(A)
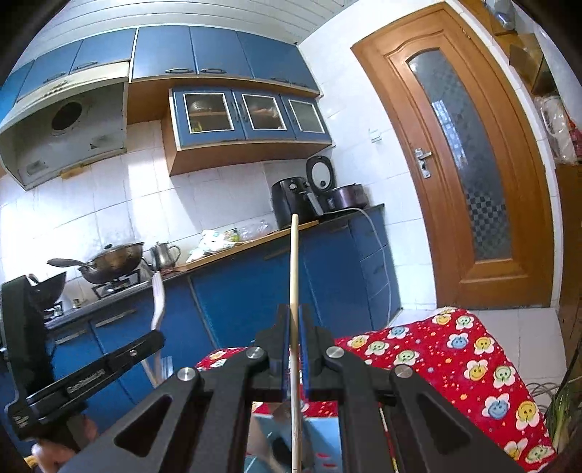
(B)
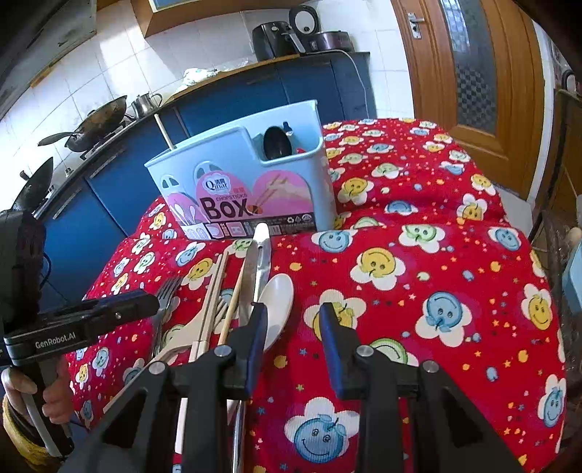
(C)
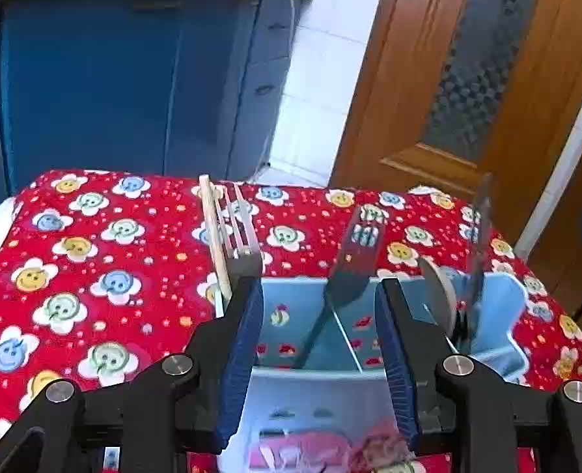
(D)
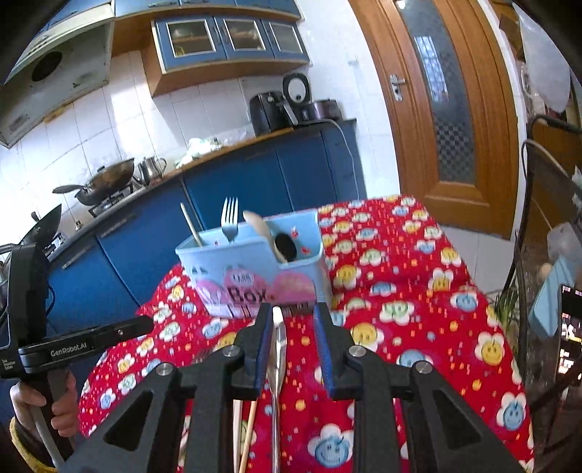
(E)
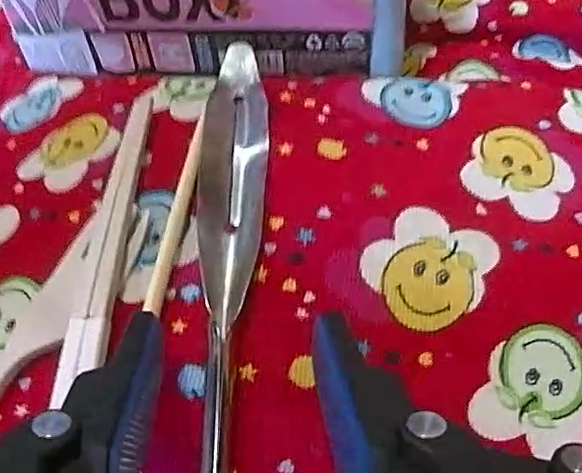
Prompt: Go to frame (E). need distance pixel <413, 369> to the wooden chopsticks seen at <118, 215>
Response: Roughly 9.8 centimeters.

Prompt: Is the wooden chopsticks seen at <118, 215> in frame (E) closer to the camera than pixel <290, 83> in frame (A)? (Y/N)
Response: Y.

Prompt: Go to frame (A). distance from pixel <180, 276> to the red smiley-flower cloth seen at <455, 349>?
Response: Roughly 71.8 centimeters.

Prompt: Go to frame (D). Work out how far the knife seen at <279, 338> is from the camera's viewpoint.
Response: Roughly 23.4 centimeters.

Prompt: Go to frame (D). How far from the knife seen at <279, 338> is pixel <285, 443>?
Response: Roughly 11.8 centimeters.

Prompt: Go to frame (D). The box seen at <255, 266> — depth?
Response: Roughly 24.5 centimeters.

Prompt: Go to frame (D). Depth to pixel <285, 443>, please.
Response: Roughly 13.4 centimeters.

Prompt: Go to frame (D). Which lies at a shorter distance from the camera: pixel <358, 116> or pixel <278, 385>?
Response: Pixel <278, 385>.

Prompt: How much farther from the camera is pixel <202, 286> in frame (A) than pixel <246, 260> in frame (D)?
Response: 44.0 centimeters.

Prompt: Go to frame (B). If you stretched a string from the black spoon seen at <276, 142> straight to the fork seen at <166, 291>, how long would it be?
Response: Roughly 17.7 centimeters.

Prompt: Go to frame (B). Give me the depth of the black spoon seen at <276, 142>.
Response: Roughly 19.4 centimeters.

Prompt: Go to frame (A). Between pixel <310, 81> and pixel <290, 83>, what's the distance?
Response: Roughly 24.3 centimeters.

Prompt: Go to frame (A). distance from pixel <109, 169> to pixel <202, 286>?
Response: Roughly 92.6 centimeters.

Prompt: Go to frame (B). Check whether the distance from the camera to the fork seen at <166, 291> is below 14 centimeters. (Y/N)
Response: N.

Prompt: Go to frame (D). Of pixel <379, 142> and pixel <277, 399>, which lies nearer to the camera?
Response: Pixel <277, 399>.

